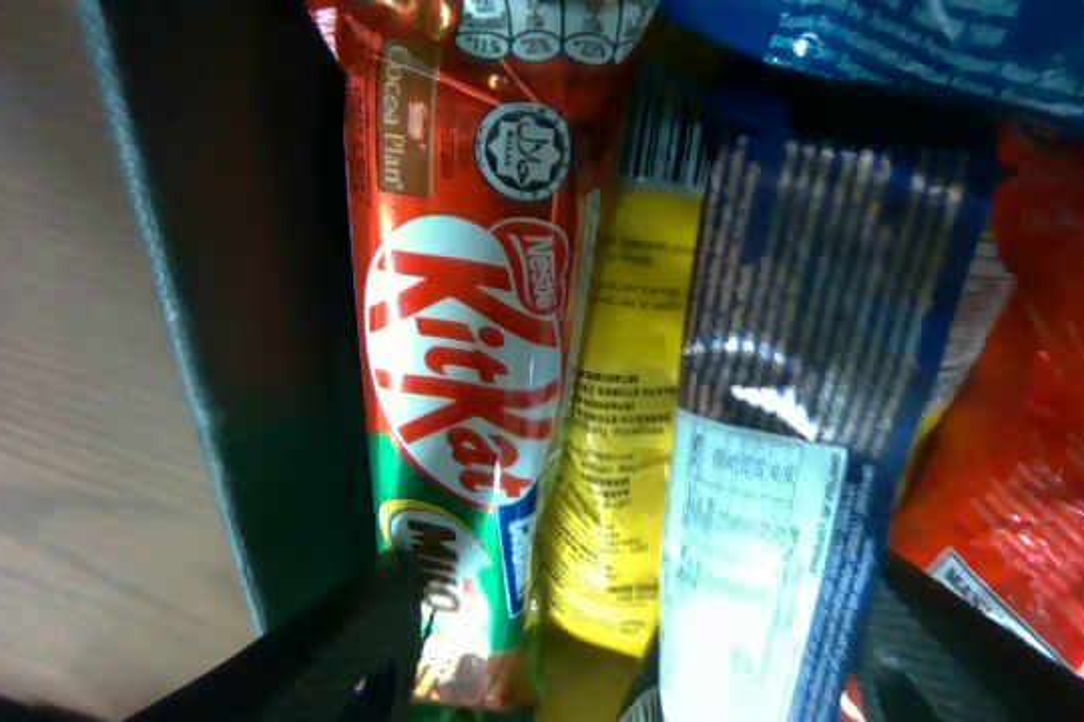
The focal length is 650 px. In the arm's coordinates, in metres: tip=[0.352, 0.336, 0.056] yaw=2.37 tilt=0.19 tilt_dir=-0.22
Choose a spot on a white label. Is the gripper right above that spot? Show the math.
White label: at (779, 510)
Where the gripper would land: (636, 545)
Error right in the image ≈ 0.020 m
Error up in the image ≈ 0.021 m
Image right, in the arm's axes = (cos(yaw), sin(yaw)) = (cos(2.37), sin(2.37)) = (-0.717, 0.697)
Image up, in the arm's axes = (-sin(yaw), cos(yaw)) = (-0.697, -0.717)
Move = error right × image right + error up × image up = 0.020 × (-0.717, 0.697) + 0.021 × (-0.697, -0.717) = (-0.029, -0.001) m
Target = tip + move = (0.352, 0.336) + (-0.029, -0.001) = (0.323, 0.335) m
Distance to move = √((-0.029)² + (-0.001)²) = 0.029 m
Lined up (within 0.02 m)? 0.029 ≥ 0.02, so no
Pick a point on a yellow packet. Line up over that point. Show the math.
Yellow packet: at (617, 452)
Where the gripper would land: (636, 545)
Error right in the image ≈ -0.003 m
Error up in the image ≈ 0.017 m
Image right, in the arm's axes = (cos(yaw), sin(yaw)) = (cos(2.37), sin(2.37)) = (-0.717, 0.697)
Image up, in the arm's axes = (-sin(yaw), cos(yaw)) = (-0.697, -0.717)
Move = error right × image right + error up × image up = -0.003 × (-0.717, 0.697) + 0.017 × (-0.697, -0.717) = (-0.010, -0.014) m
Target = tip + move = (0.352, 0.336) + (-0.010, -0.014) = (0.342, 0.322) m
Distance to move = √((-0.010)² + (-0.014)²) = 0.017 m
Lined up already (within 0.02 m)? 0.017 < 0.02, so yes
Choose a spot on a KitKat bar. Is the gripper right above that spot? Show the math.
KitKat bar: at (462, 372)
Where the gripper would land: (636, 545)
Error right in the image ≈ -0.019 m
Error up in the image ≈ 0.038 m
Image right, in the arm's axes = (cos(yaw), sin(yaw)) = (cos(2.37), sin(2.37)) = (-0.717, 0.697)
Image up, in the arm's axes = (-sin(yaw), cos(yaw)) = (-0.697, -0.717)
Move = error right × image right + error up × image up = -0.019 × (-0.717, 0.697) + 0.038 × (-0.697, -0.717) = (-0.013, -0.040) m
Target = tip + move = (0.352, 0.336) + (-0.013, -0.040) = (0.339, 0.296) m
Distance to move = √((-0.013)² + (-0.040)²) = 0.042 m
Lined up (within 0.02 m)? 0.042 ≥ 0.02, so no
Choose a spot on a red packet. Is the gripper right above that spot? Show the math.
Red packet: at (1076, 500)
Where the gripper would land: (636, 545)
Error right in the image ≈ 0.065 m
Error up in the image ≈ 0.013 m
Image right, in the arm's axes = (cos(yaw), sin(yaw)) = (cos(2.37), sin(2.37)) = (-0.717, 0.697)
Image up, in the arm's axes = (-sin(yaw), cos(yaw)) = (-0.697, -0.717)
Move = error right × image right + error up × image up = 0.065 × (-0.717, 0.697) + 0.013 × (-0.697, -0.717) = (-0.056, 0.036) m
Target = tip + move = (0.352, 0.336) + (-0.056, 0.036) = (0.296, 0.372) m
Distance to move = √((-0.056)² + 0.036²) = 0.067 m
Lined up (within 0.02 m)? 0.067 ≥ 0.02, so no
